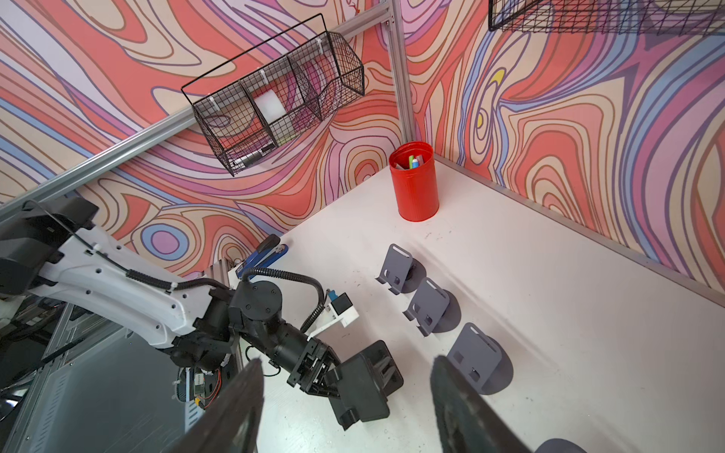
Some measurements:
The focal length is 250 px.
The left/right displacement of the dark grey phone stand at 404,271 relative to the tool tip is 106mm right.
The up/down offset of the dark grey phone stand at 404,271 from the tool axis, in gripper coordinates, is 219mm down.
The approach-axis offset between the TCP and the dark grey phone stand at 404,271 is 362mm.
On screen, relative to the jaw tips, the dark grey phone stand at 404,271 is higher.
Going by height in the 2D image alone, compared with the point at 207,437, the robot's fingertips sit higher.
